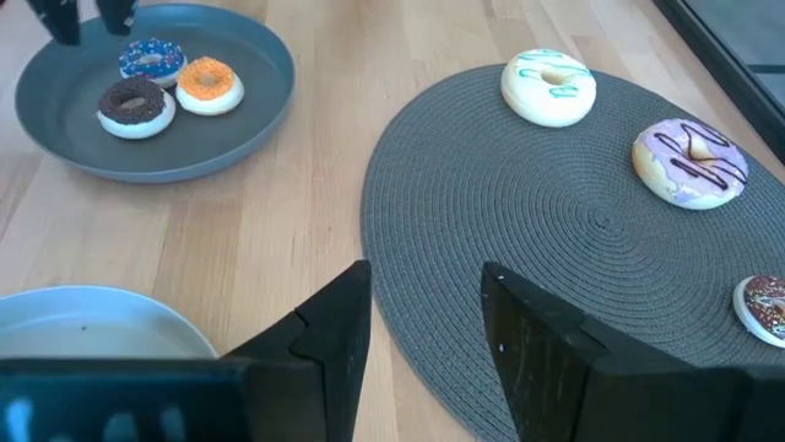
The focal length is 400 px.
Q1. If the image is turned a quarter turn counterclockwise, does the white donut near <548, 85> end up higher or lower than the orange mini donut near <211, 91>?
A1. Higher.

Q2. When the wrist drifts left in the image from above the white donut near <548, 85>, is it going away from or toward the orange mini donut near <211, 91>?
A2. Toward.

